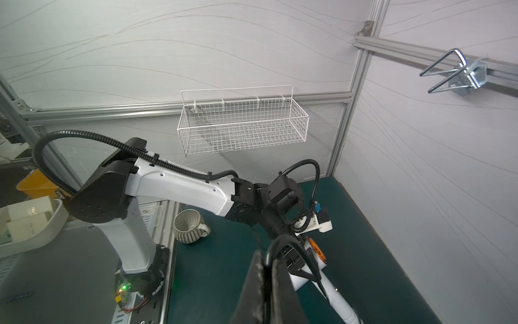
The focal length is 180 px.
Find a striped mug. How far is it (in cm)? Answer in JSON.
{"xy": [189, 227], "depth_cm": 65.5}
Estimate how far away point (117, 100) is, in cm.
52.7
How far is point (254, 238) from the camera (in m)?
0.682
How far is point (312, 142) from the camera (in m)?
0.810
